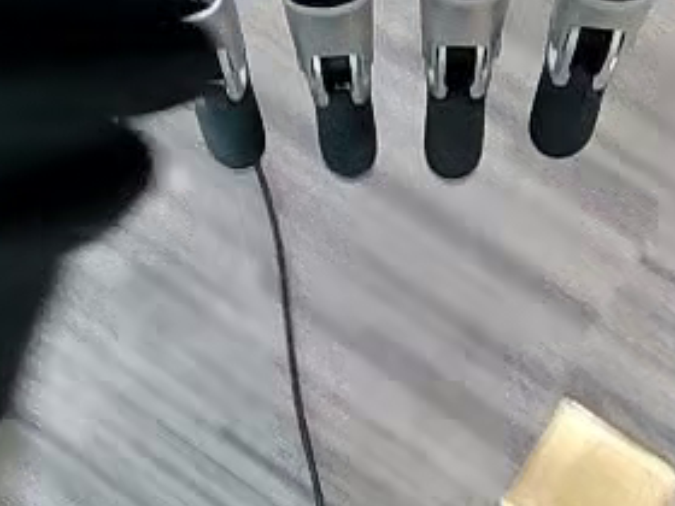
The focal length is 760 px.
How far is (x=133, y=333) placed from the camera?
60.2 cm

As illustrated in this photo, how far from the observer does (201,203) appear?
2.071 feet

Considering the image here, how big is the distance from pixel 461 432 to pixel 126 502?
0.26 metres

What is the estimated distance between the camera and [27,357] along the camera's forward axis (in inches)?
2.80

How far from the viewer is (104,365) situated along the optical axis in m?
0.60

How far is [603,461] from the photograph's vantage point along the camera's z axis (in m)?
0.57

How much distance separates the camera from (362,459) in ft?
1.88

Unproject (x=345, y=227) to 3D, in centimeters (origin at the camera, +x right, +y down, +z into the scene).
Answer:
(0.7, -2.0, 62.8)

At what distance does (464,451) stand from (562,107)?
0.45m

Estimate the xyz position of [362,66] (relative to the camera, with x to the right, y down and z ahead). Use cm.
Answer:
(0.6, -4.1, 17.6)

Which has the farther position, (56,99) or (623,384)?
(623,384)

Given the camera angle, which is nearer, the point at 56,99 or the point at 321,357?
the point at 56,99

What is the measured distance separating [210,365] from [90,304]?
10.7 cm

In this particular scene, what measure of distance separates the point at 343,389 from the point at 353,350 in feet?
0.10

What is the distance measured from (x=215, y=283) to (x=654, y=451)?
37.4cm

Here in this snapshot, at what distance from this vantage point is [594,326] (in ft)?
2.00

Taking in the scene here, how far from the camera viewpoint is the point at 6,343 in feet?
0.22

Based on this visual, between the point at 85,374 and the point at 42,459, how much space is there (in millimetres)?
72

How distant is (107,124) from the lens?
0.211 ft

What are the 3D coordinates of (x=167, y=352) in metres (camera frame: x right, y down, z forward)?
(-0.132, 0.079, 0.597)
